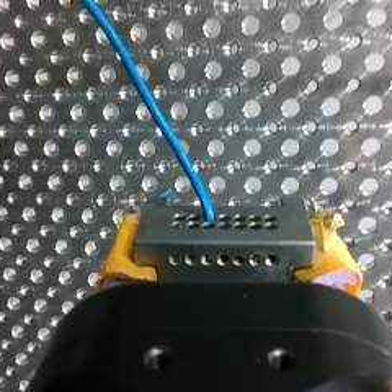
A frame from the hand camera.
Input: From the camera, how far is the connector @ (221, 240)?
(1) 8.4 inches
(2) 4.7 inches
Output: 2
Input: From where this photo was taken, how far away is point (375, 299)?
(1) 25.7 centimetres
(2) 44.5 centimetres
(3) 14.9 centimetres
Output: 1
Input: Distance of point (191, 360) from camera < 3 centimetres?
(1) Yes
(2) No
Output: 2
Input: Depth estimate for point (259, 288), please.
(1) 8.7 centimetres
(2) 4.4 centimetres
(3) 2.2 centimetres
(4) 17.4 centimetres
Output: 1
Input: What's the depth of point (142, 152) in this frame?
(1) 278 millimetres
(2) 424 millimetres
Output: 1
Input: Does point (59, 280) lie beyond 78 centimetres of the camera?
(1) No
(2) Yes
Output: 1
